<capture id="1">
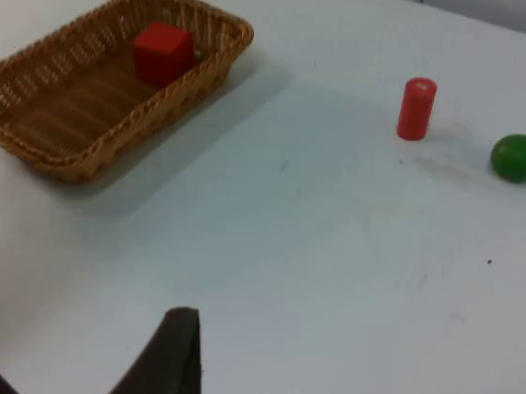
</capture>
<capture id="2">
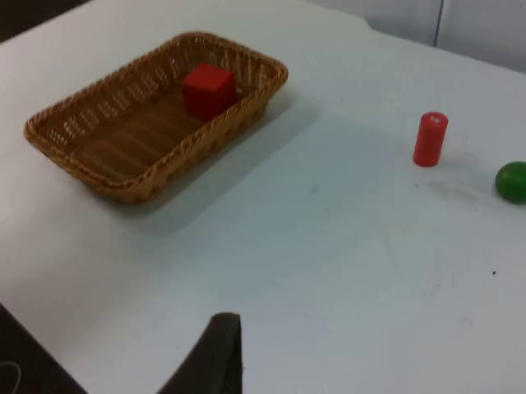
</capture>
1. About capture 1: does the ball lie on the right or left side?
right
